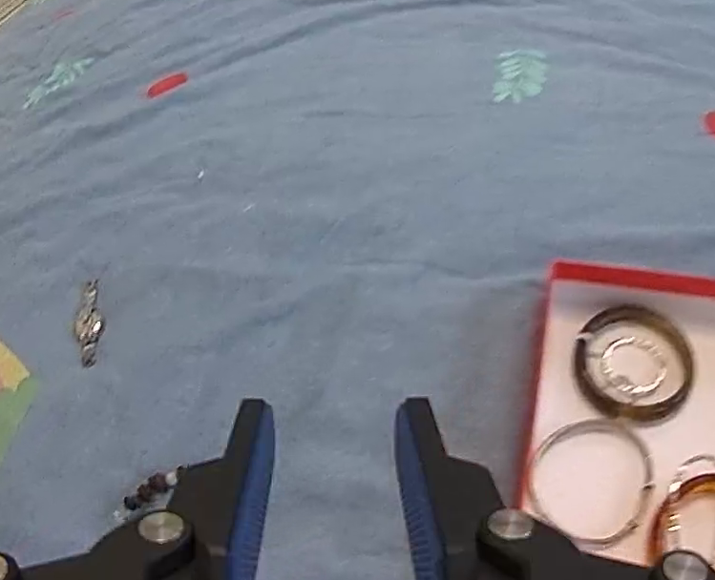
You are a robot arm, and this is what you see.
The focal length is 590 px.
Does the gap between the lens and the spot at column 76, row 218 exceed 310 mm? Answer yes or no.
Yes

Which object lies further away from the lens, the spot at column 287, row 93 or the spot at column 325, row 456?
spot at column 287, row 93

Where along the depth axis is the spot at column 157, row 505, counting from the camera? I need it in mm. A rough figure will do.
302

